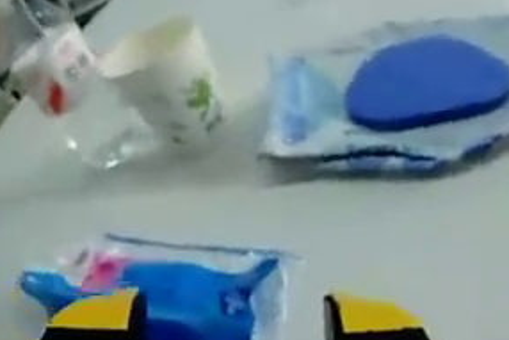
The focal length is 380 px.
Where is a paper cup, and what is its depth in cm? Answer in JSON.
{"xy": [159, 68], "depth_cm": 21.8}
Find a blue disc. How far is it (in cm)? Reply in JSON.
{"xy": [424, 80], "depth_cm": 20.7}
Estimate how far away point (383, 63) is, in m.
0.232
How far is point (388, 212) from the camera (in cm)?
17.0
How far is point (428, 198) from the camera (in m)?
0.165
